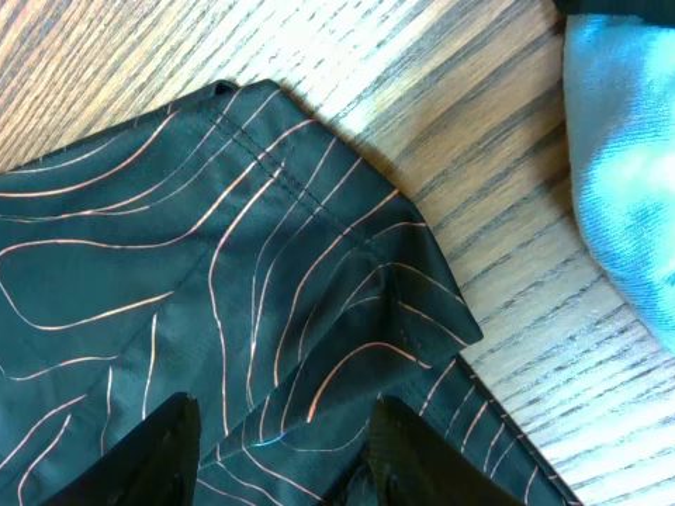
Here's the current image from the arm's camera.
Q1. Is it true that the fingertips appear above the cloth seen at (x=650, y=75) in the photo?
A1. No.

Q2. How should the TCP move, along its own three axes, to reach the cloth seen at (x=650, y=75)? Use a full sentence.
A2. Measured from the fingertips in the gripper's own frame, the cloth seen at (x=650, y=75) lies 75 mm right, 66 mm up and 27 mm forward.

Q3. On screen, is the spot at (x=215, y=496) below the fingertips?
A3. Yes.

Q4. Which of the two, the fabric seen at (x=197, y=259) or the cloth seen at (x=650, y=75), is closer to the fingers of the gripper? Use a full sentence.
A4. Comparing the fabric seen at (x=197, y=259) with the cloth seen at (x=650, y=75), the fingertips are nearer to the fabric.

